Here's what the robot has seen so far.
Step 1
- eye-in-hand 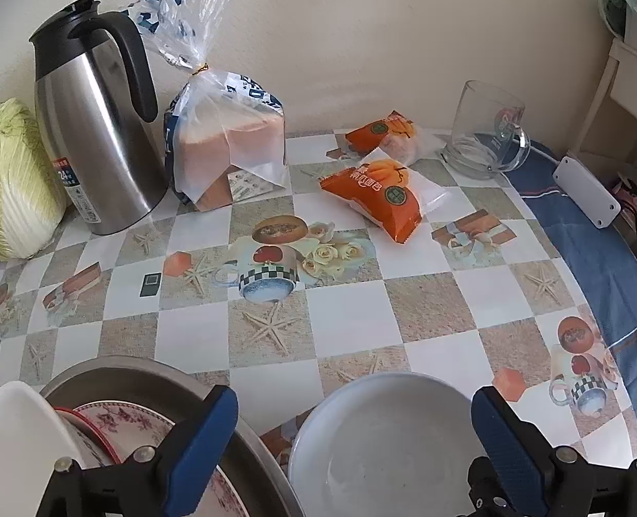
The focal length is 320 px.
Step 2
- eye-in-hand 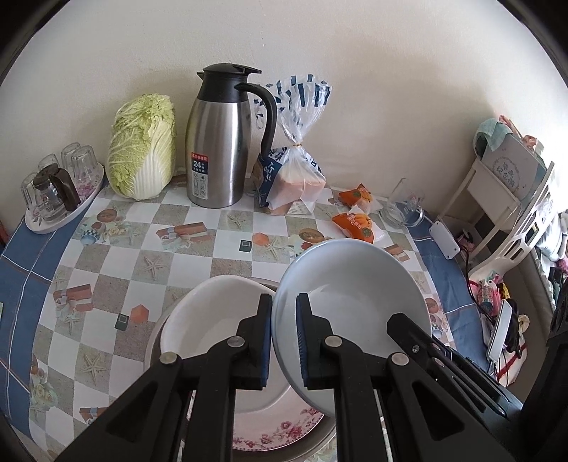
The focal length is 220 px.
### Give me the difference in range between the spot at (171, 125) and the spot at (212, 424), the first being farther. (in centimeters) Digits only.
26.6

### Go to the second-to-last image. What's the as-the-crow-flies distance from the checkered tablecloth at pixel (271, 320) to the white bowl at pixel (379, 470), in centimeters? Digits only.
13.7

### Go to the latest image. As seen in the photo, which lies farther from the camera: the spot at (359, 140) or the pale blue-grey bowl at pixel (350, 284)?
spot at (359, 140)

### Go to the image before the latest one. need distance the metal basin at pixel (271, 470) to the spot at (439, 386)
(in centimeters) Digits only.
10.0

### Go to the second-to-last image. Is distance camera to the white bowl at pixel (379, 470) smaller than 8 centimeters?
no

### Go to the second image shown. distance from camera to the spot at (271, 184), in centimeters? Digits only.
38.3

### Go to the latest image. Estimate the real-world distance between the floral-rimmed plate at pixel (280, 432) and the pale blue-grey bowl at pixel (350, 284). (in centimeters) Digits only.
17.8

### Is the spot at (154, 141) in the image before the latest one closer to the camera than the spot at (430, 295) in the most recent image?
yes

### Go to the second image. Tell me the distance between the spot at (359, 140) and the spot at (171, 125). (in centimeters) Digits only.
42.8

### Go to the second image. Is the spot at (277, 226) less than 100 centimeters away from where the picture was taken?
yes

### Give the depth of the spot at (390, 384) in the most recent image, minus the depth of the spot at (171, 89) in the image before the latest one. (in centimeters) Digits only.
-27.5

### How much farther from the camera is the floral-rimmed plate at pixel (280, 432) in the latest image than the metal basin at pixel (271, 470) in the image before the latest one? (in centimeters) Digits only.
4.3

